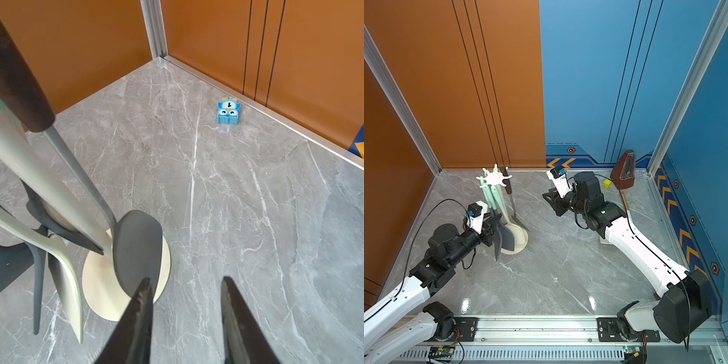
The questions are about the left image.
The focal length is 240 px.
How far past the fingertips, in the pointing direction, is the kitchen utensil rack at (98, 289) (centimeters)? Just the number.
17.6
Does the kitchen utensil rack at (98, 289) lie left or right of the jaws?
left
